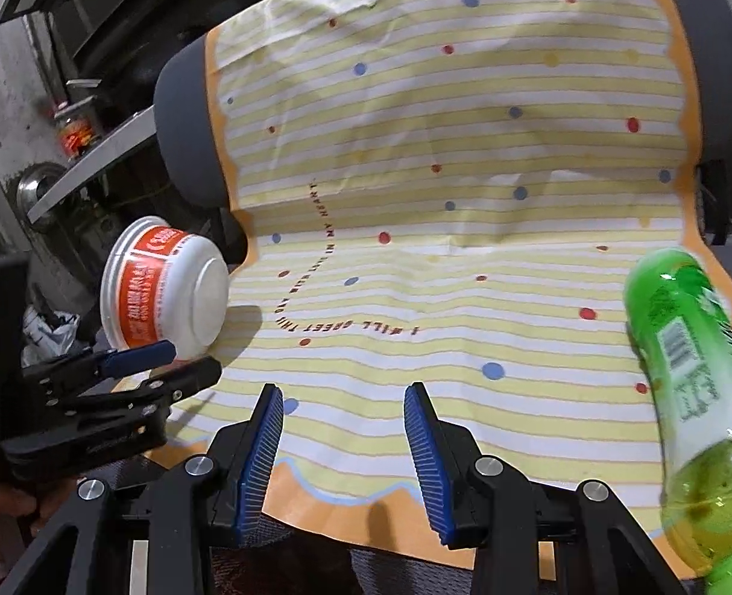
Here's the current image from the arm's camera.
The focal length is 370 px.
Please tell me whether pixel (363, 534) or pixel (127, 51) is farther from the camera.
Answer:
Pixel (127, 51)
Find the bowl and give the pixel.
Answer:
(162, 289)
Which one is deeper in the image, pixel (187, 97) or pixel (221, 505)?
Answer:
Pixel (187, 97)
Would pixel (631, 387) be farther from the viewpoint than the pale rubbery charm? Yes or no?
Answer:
Not found
